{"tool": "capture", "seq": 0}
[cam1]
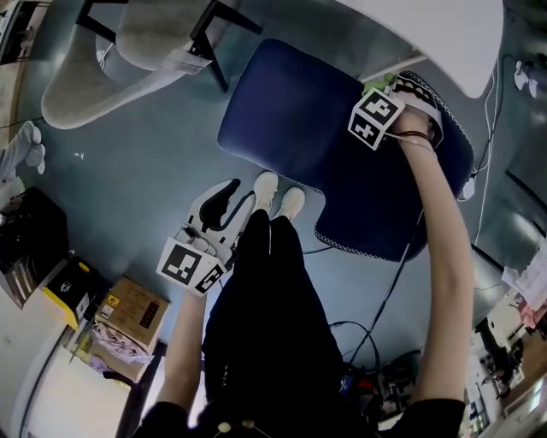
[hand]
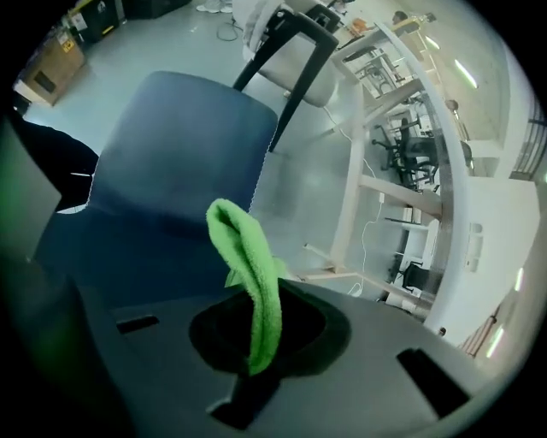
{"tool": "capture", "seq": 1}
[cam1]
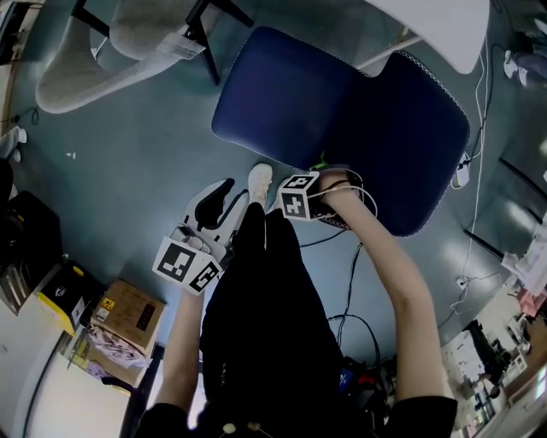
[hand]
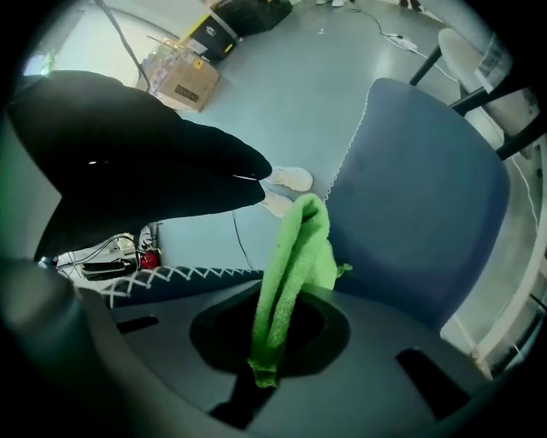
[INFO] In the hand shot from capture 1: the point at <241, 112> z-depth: 30.2 inches.
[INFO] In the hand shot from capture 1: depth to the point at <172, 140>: 8.2 inches.
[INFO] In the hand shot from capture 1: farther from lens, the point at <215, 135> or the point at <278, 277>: The point at <215, 135>.
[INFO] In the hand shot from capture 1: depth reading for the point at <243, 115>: 30.1 inches.
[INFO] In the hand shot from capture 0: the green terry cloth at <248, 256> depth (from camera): 3.5 inches.
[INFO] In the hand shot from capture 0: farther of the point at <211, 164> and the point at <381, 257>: The point at <381, 257>.
